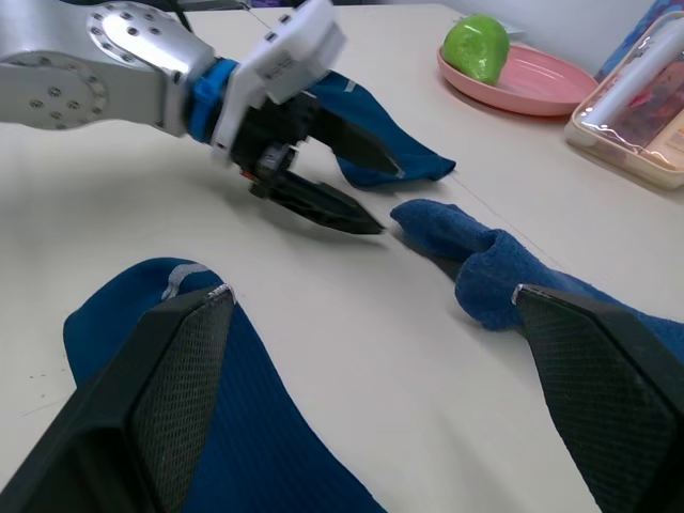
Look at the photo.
Can you tell if the point at (146, 172) is more than 0.64 m away from the camera? True or false?

False.

Are the camera and the point at (595, 492) separated by more than 0.14 m? True or false?

False.

How much deeper does the point at (373, 212) sit in the image than the point at (371, 311)? No need to be exact.

My estimate is 0.06 m.

Which is closer to where the photo was taken from, the point at (283, 61) or the point at (268, 265)?

The point at (283, 61), it seems.

the depth at the point at (534, 161)? No need to be exact.

0.39 m or so.

How far off is the point at (268, 265) from the point at (534, 161)? No need to be exact.

That's roughly 0.28 m.

